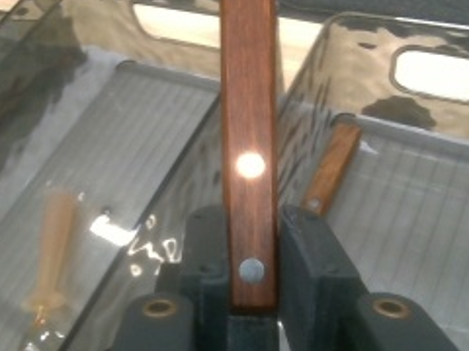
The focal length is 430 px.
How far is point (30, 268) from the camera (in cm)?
27.7
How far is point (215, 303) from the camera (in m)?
0.071
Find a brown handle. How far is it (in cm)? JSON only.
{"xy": [256, 0], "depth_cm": 9.4}
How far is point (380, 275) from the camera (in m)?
0.227
